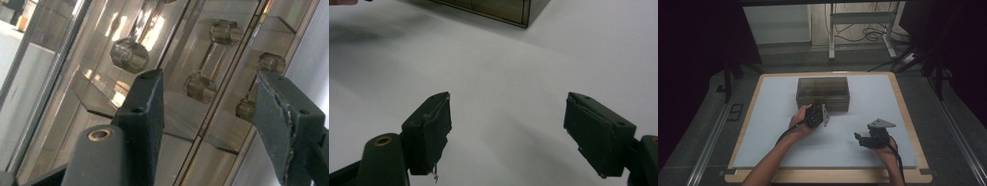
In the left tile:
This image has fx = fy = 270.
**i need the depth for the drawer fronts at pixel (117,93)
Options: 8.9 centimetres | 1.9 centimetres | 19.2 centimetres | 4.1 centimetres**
8.9 centimetres

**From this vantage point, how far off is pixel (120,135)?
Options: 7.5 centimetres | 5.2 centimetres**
7.5 centimetres

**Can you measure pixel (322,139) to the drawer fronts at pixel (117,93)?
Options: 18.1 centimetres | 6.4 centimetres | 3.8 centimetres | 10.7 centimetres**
6.4 centimetres

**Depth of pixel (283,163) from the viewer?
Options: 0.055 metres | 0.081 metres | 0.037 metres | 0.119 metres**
0.081 metres

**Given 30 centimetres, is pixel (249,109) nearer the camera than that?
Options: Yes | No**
Yes

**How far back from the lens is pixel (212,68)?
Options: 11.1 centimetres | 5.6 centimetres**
11.1 centimetres

